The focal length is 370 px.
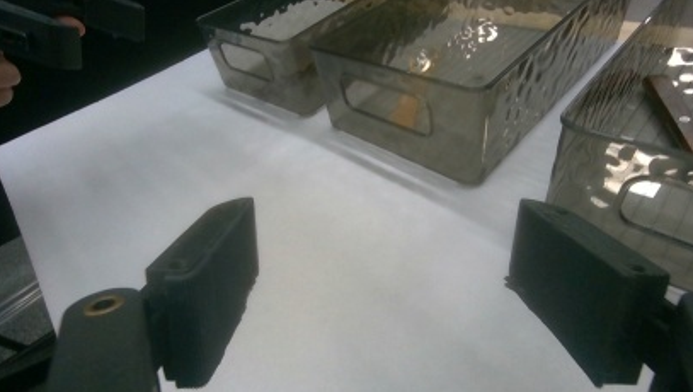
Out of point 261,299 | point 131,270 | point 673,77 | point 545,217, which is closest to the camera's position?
point 545,217

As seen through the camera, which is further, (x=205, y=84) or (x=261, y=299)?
(x=205, y=84)

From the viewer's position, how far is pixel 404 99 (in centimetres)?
24.5

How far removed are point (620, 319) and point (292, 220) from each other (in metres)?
0.217

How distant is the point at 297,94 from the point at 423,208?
0.169 m

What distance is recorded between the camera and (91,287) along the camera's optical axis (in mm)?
255

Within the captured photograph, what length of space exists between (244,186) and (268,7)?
0.261 meters

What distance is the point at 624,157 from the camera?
0.156 metres

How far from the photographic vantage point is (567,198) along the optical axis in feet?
0.627

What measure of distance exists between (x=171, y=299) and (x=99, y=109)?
0.496 m

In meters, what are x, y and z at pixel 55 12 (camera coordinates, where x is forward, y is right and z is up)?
(0.249, -0.196, 0.123)

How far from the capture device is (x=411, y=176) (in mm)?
274

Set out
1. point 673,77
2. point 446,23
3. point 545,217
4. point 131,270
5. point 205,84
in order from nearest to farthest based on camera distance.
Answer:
1. point 545,217
2. point 131,270
3. point 673,77
4. point 446,23
5. point 205,84

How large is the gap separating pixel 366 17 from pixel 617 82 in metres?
0.195

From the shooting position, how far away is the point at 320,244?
244 millimetres

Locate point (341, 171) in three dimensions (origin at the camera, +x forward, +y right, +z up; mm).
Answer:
(293, -4, 20)

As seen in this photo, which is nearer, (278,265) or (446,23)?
(278,265)

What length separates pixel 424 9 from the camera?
36.6 cm

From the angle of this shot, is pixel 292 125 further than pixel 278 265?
Yes

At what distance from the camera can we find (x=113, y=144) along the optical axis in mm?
394

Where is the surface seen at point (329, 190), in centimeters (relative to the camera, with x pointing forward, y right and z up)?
(28.0, -1.3, 0.5)

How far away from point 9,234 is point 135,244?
127.3 centimetres

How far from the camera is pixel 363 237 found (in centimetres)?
24.1
